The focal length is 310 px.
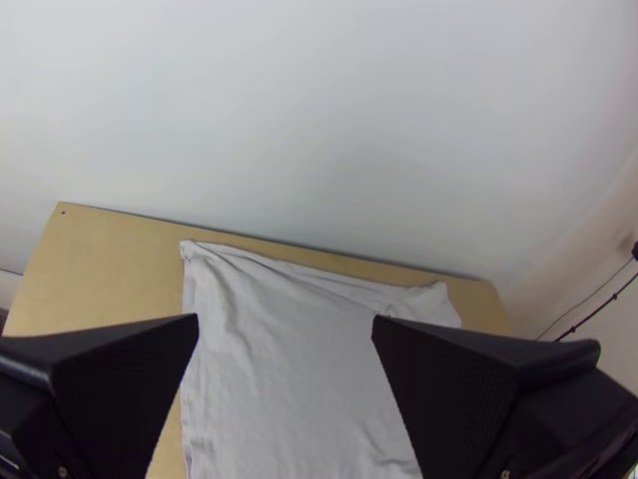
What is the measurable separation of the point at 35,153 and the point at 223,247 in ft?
1.338

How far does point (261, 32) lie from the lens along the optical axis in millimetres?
318

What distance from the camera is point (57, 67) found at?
258 millimetres

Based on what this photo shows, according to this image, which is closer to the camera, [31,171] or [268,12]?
[268,12]

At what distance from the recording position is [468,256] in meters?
0.828

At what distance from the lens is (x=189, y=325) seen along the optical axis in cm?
9.3

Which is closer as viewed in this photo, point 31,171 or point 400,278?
point 31,171

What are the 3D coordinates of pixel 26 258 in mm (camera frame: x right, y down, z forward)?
(-755, 48, 521)

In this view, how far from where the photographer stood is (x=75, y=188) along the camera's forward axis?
1.392 ft

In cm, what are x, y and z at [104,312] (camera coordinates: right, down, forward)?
(-31.5, 11.0, 36.3)

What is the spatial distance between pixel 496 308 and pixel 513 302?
555 millimetres

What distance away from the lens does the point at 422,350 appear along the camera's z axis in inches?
3.05

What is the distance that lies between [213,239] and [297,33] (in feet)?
1.261

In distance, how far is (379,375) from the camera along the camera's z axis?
20.21 inches

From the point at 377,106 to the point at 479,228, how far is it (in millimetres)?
479

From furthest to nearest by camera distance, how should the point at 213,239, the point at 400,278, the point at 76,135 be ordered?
the point at 400,278
the point at 213,239
the point at 76,135

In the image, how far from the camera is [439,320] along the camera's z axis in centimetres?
68.2

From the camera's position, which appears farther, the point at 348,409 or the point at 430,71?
the point at 348,409

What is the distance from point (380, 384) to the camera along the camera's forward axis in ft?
1.646

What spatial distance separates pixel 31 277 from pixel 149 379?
48.3 centimetres

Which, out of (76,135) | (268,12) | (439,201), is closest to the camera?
(268,12)

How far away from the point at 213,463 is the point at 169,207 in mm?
437

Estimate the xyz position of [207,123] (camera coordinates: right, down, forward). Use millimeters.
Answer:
(-160, -172, 408)
